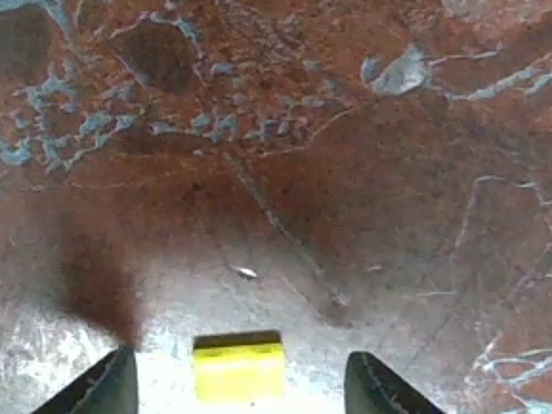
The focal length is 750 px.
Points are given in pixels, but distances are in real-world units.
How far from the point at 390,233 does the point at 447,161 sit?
1.8cm

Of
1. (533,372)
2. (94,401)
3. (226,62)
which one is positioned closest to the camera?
(94,401)

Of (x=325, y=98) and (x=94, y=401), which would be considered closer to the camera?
(x=94, y=401)

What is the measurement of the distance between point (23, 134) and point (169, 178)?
0.03 meters

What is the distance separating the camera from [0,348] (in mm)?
150

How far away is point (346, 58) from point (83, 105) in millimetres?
48

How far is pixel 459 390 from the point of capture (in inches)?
6.56

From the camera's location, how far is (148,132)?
138 mm

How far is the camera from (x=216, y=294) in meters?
0.15

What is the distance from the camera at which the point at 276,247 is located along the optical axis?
149 millimetres

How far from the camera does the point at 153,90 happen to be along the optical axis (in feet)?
0.44

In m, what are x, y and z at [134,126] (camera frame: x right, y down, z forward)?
(-0.026, -0.014, 0.137)

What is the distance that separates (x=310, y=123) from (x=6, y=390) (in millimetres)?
84

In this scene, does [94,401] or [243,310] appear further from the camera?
[243,310]

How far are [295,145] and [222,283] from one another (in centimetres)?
3.2

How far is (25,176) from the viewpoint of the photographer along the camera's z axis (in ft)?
0.45

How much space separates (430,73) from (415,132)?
0.01 meters

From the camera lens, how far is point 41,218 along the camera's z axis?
0.14 meters

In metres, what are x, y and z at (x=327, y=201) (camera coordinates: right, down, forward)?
(0.010, -0.001, 0.147)

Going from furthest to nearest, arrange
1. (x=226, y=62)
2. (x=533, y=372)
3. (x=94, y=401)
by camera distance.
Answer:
(x=533, y=372) > (x=226, y=62) > (x=94, y=401)

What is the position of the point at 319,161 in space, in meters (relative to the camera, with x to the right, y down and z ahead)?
(0.008, -0.008, 0.144)

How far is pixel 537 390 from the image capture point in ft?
0.56
